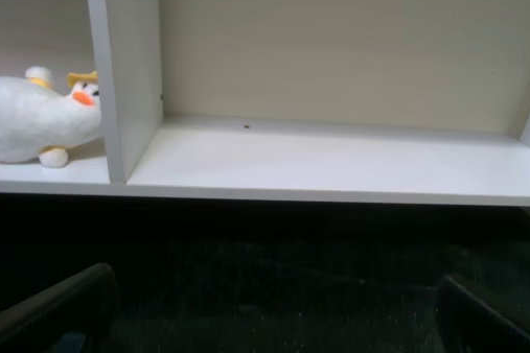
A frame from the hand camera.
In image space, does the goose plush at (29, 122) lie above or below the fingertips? above
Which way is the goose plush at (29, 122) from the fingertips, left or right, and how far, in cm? left: 21.6
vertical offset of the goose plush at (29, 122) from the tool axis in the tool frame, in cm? down: 2.8
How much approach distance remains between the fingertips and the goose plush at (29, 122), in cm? 19.4
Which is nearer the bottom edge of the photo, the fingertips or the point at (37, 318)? the point at (37, 318)
